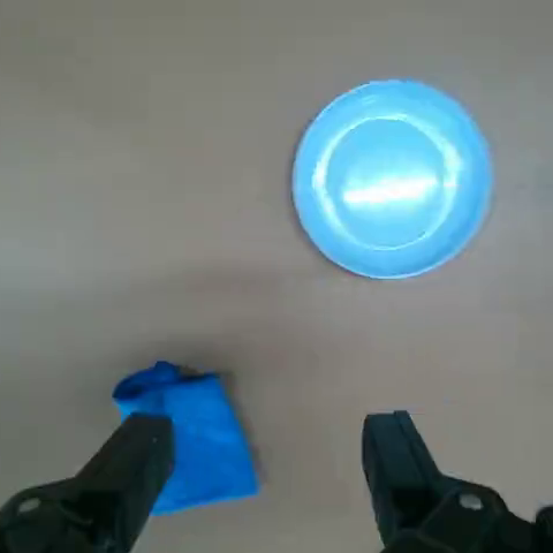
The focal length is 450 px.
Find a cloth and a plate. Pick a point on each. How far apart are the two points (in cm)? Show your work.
Cloth: pixel (190, 444), depth ≈ 47.9 cm
Plate: pixel (392, 177), depth ≈ 46.8 cm
Gap across the image ≈ 35.6 cm
Depth gap = 47.9 - 46.8 = 1.1 cm
Straight-line distance = √(gap across the image² + depth gap²) = √(35.6² + 1.1²) = 35.6 cm
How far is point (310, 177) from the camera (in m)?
0.462
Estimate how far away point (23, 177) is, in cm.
47.5
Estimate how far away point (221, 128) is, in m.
0.471
